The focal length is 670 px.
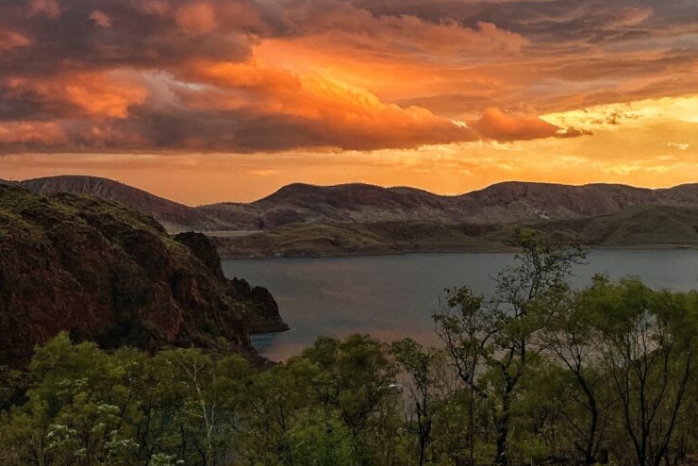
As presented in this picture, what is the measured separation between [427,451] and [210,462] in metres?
27.4

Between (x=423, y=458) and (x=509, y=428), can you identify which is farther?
(x=423, y=458)

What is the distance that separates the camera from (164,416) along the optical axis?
56.1 metres

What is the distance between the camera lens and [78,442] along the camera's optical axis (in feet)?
54.4

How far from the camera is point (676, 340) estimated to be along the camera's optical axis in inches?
1236

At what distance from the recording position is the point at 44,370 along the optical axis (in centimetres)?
5878

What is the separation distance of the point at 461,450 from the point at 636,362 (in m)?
10.7

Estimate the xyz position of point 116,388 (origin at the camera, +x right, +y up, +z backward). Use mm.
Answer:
(-14037, -9391, -41541)

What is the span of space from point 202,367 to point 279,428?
66.1 feet

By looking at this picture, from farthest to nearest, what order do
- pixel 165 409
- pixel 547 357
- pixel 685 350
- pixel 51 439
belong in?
pixel 165 409
pixel 547 357
pixel 685 350
pixel 51 439

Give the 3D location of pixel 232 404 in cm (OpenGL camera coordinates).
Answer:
(-887, -1309, -5215)

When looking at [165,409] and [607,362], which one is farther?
[165,409]

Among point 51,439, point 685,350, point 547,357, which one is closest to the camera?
point 51,439

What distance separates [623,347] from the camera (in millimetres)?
32055

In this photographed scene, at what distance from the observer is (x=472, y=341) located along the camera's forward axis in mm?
30891

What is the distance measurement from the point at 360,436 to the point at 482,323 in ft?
27.9

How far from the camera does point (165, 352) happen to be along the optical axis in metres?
61.3

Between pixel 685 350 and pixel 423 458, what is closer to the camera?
pixel 685 350

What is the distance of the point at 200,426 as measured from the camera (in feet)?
168

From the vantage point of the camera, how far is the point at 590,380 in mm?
42626

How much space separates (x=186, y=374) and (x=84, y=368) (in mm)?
8625

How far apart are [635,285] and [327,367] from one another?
1887 centimetres

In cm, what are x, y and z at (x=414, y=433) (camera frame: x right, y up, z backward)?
(395, -1203, -4052)
